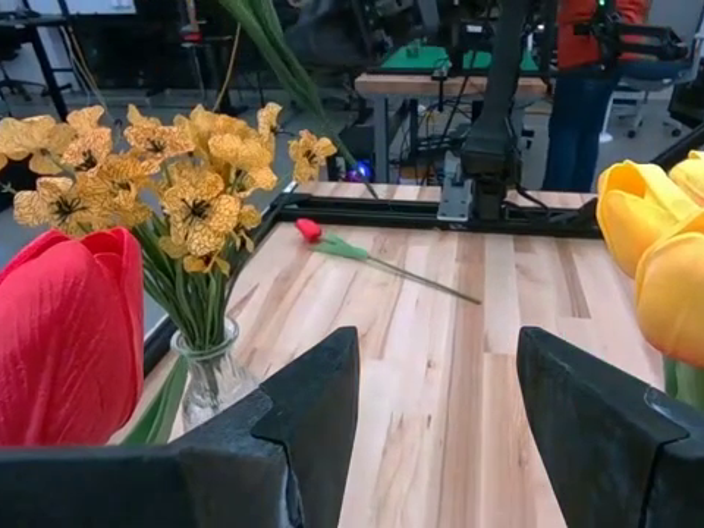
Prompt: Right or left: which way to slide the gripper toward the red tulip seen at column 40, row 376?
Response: left

